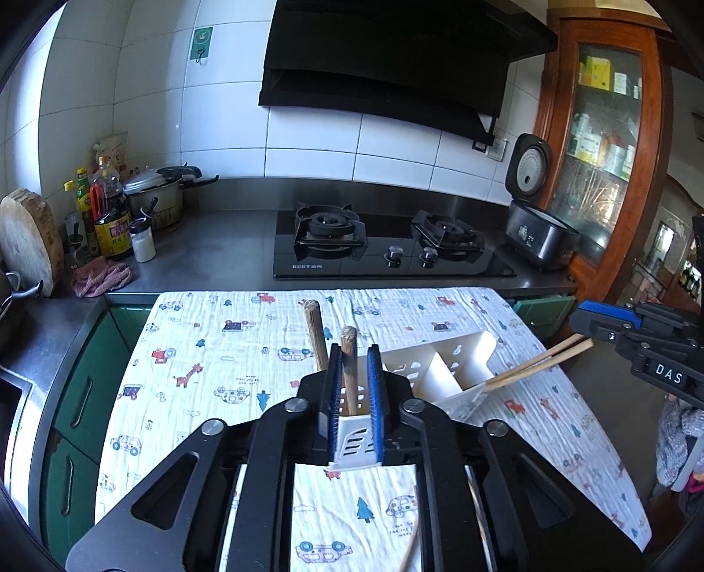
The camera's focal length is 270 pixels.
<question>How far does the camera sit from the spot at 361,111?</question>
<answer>77.8 cm</answer>
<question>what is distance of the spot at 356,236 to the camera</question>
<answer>77.6 cm</answer>
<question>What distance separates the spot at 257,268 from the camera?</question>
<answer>60.9 cm</answer>
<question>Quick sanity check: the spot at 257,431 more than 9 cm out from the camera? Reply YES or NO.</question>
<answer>NO</answer>
